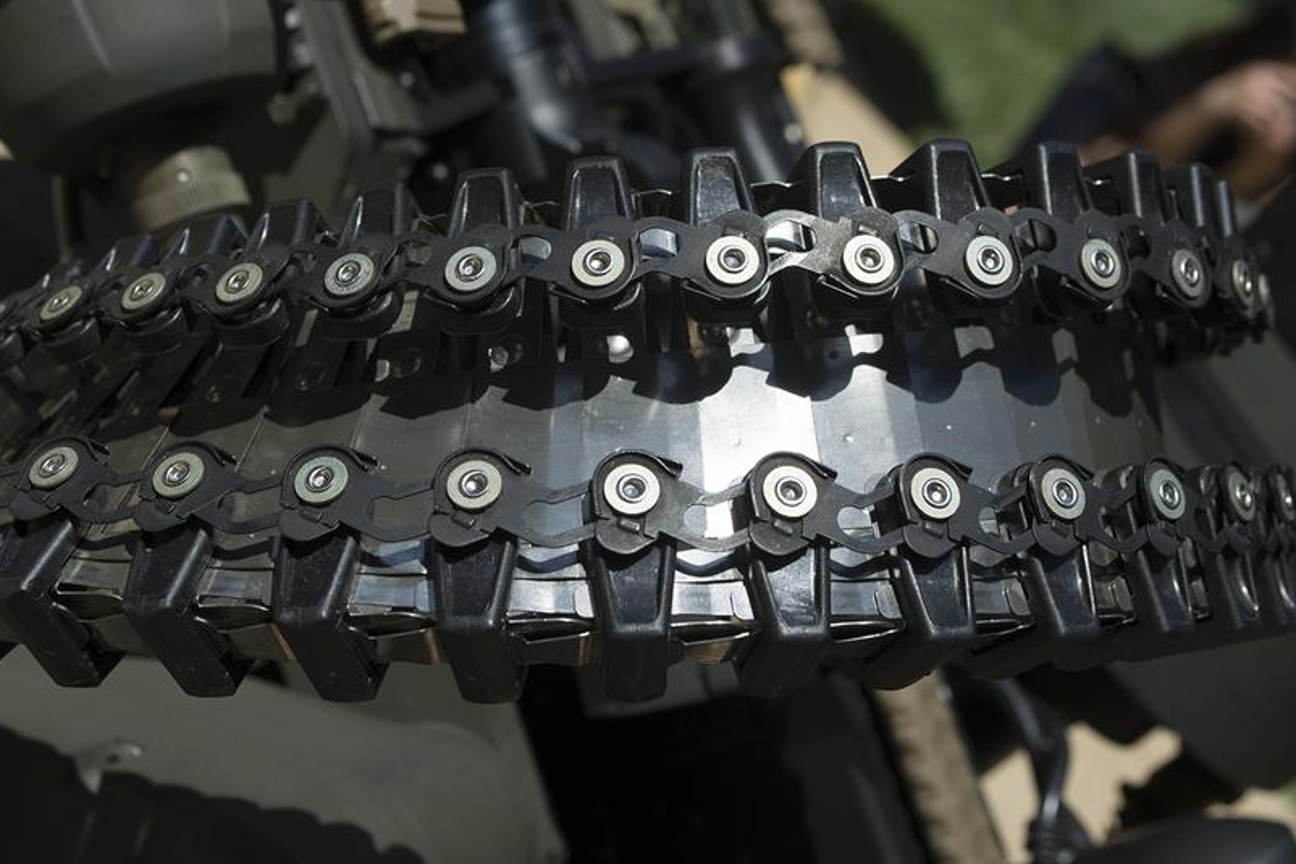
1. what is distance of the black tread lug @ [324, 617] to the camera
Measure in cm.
60.3 centimeters
